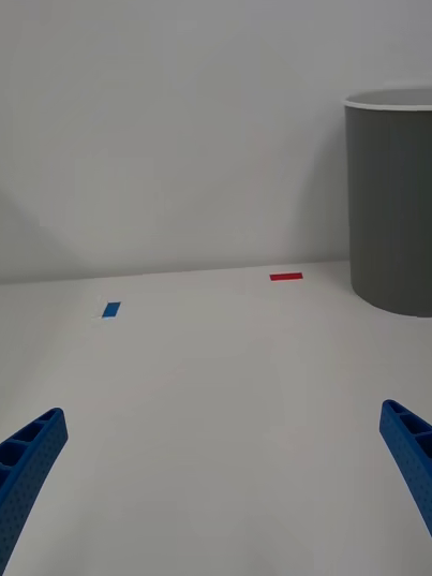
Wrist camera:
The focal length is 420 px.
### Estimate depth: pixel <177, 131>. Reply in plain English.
The z-distance from the camera to pixel <177, 131> is 0.566 metres.

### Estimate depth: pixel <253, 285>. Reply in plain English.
The z-distance from the camera to pixel <253, 285> is 0.597 metres.

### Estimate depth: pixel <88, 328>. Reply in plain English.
The z-distance from the camera to pixel <88, 328> is 0.535 metres.

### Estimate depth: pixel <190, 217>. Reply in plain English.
The z-distance from the camera to pixel <190, 217> is 0.621 metres.

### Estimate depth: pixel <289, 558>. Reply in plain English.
The z-distance from the camera to pixel <289, 558> is 0.255 metres.

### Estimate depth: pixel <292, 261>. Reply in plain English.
The z-distance from the camera to pixel <292, 261> is 0.648 metres.

